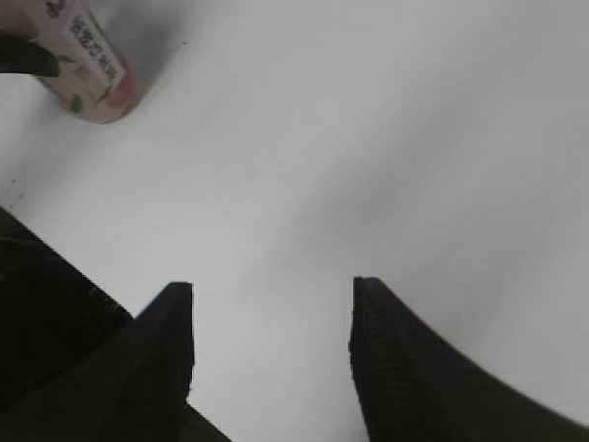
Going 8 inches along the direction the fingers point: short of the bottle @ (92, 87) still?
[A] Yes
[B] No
A
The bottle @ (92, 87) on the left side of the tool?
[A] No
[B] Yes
B
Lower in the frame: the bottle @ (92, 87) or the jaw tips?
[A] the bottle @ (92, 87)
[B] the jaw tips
B
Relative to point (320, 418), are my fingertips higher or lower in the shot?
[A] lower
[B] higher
B
